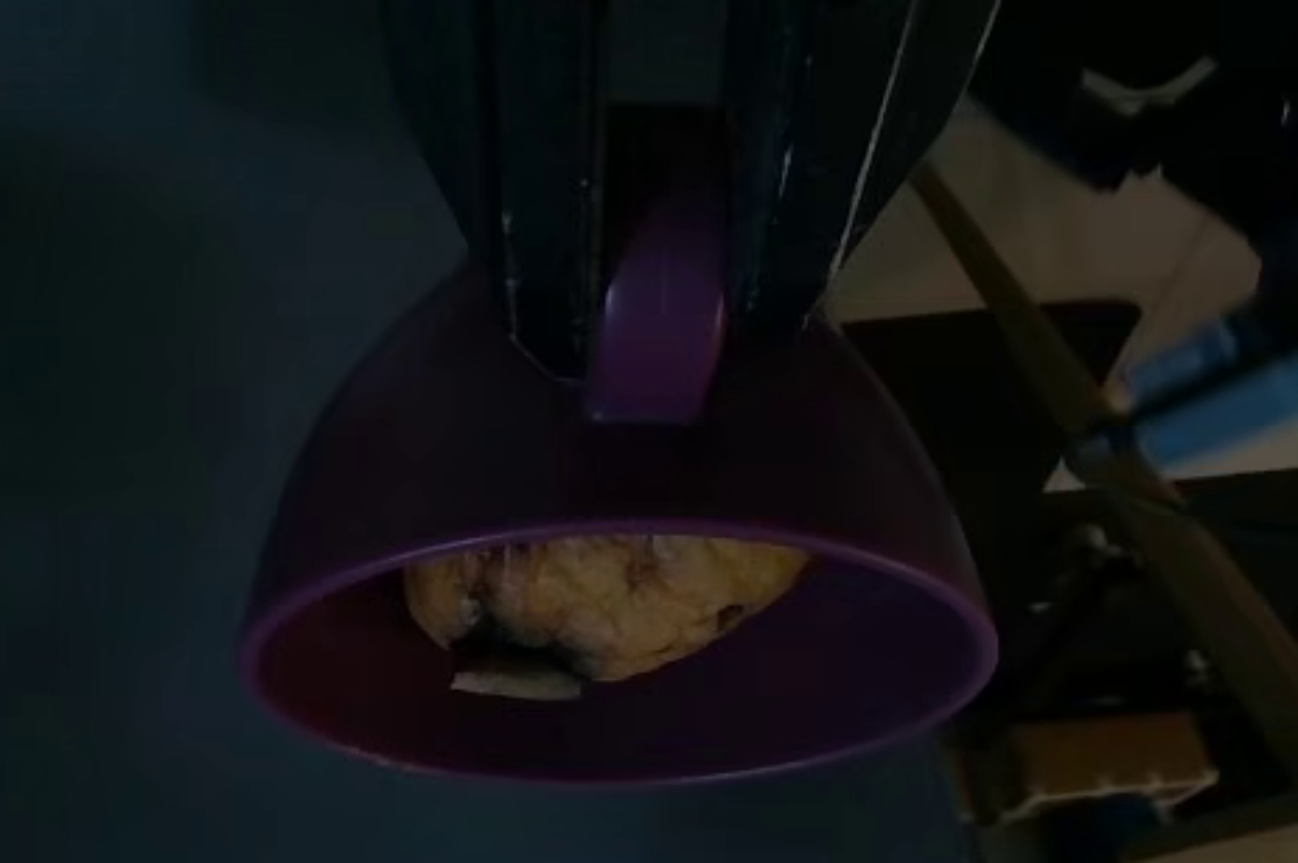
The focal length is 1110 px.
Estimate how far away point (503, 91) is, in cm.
7.0
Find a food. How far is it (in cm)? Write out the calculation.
Position in the image: (598, 609)
Edges: (432, 637), (792, 583)
Apparent span = √((792 - 432)² + (637 - 583)²) = 364 px
Real span ≈ 5.2 cm
Distance from the camera = focal length × real span / apparent span = 1110 × 5.2 / 364 = 15.9 cm
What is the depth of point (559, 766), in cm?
17.1
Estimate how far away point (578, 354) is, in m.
0.09
